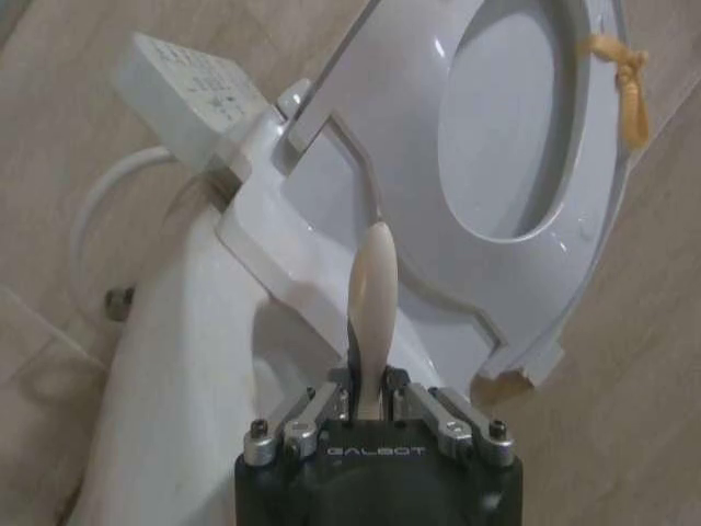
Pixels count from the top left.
What's the distance to the spot at 386,397 from the camera position?
[A] 68 mm
[B] 109 mm
[C] 175 mm
[C]
Distance, the spot at 121,225 to the spot at 441,307?
[A] 278 mm
[B] 601 mm
[B]
quick q: the spot at 221,21 farther from cam than the spot at 346,67?
[A] Yes
[B] No
[A]
Measure how far the spot at 630,399 and the spot at 346,67 are from each other.
[A] 661 mm
[B] 400 mm
[A]
The spot at 630,399 and the spot at 441,307: which is further from the camera?
[A] the spot at 441,307
[B] the spot at 630,399
[B]
Estimate how far from the lens the spot at 121,225 is.
[A] 368 mm
[B] 673 mm
[C] 1229 mm
[B]
What's the camera's distance to the spot at 555,61?
[A] 831 mm
[B] 521 mm
[B]
Estimate the distance that separates the spot at 386,397 and the spot at 221,21.
[A] 597 mm
[B] 969 mm
[A]
